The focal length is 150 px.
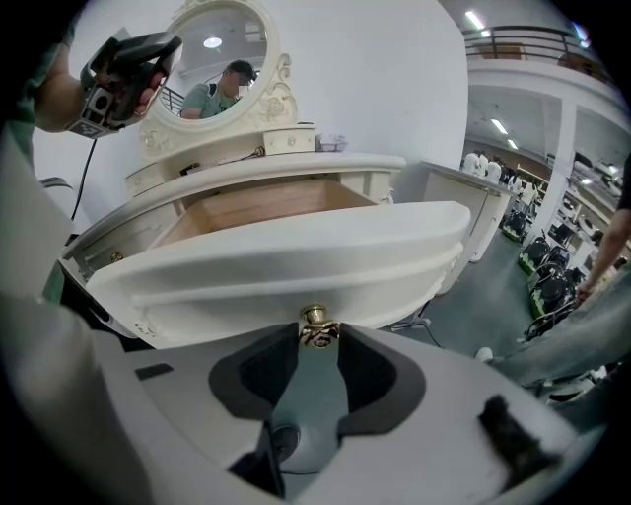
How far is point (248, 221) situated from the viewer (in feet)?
1.121

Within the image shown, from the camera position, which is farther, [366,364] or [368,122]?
[368,122]

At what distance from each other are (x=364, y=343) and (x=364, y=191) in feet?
1.114

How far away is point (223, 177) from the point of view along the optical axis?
204 millimetres

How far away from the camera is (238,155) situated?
452 mm

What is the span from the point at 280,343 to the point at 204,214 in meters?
0.344

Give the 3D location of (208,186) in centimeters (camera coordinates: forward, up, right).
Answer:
(20.5, 11.0, -18.5)

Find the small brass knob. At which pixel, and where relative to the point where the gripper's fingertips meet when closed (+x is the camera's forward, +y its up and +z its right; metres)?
[315, 330], offset (-0.008, -0.003, 0.005)

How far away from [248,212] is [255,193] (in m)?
0.049

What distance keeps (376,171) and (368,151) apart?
1.630 ft

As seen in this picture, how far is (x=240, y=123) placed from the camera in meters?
0.414

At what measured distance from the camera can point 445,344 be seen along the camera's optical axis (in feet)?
1.745

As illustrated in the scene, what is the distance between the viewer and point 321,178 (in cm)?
33.1

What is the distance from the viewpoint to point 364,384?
7.3cm

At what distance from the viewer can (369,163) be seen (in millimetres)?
258

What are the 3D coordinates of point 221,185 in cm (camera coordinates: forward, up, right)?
(21.2, 11.2, -16.3)

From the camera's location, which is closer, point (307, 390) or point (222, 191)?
point (222, 191)

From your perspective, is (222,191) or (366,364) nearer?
(366,364)
